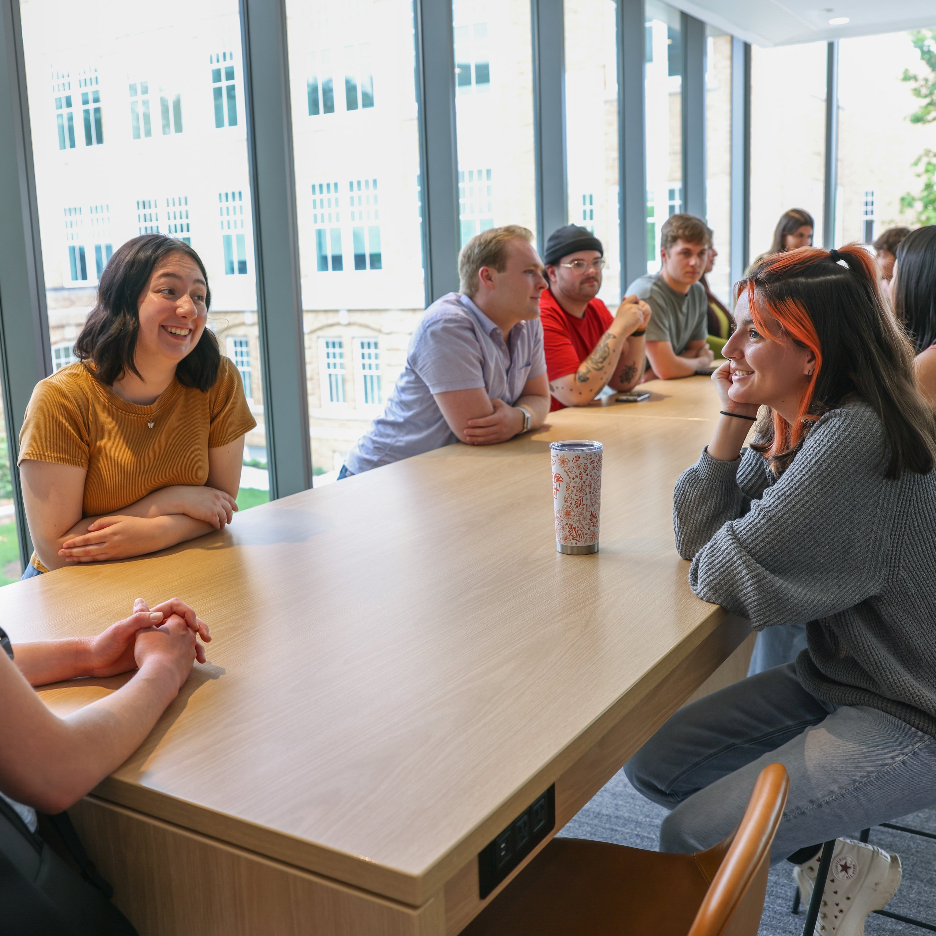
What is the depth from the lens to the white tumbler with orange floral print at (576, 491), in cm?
157.7
